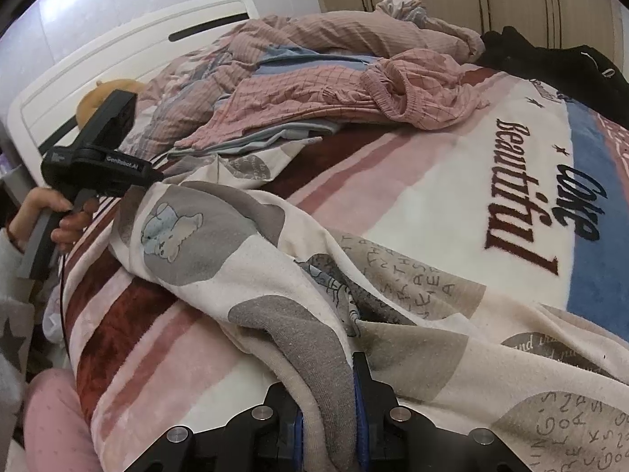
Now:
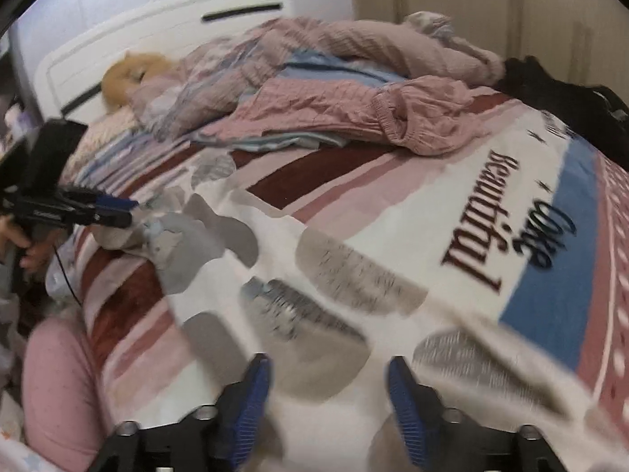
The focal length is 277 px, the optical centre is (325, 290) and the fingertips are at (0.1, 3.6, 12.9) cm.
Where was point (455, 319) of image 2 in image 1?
[525, 319]
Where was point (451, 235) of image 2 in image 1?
[487, 213]
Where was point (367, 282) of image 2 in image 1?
[406, 282]
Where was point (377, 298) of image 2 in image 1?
[428, 299]
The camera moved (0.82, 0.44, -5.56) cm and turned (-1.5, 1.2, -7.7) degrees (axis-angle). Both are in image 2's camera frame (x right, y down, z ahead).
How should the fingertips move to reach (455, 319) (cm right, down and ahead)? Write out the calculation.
Same point in image 1: (525, 319)
Lens distortion: too large to triangulate
Depth by eye ≈ 17.2 cm
Right of the camera ≈ 8.8 cm
Down from the camera ≈ 2.0 cm
Offset = (right, down, depth) − fingertips = (8.8, 2.0, 17.2) − (0.1, 3.6, 12.9) = (8.7, -1.6, 4.3) cm
Between the fingers? no
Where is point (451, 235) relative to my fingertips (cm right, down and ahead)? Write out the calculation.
Same point in image 1: (487, 213)
Lens distortion: too large to triangulate
Depth by eye ≈ 22.9 cm
Right of the camera ≈ 11.4 cm
Down from the camera ≈ -4.9 cm
Offset = (right, down, depth) − fingertips = (11.4, -4.9, 22.9) − (0.1, 3.6, 12.9) = (11.3, -8.5, 10.0) cm
Between the fingers? no
